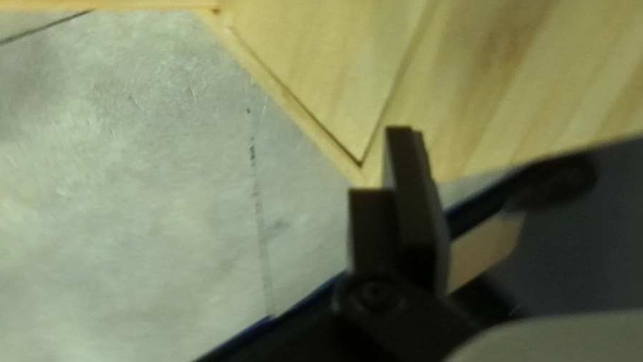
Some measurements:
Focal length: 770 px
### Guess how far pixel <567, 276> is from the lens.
83.7 cm

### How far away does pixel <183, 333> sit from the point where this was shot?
51.3 cm

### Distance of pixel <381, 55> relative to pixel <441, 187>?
41.1 cm

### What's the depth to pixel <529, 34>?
20.0 cm

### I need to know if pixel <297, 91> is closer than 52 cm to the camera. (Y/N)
Y

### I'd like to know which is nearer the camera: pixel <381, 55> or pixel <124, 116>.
pixel <381, 55>

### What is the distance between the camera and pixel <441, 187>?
59.3 cm

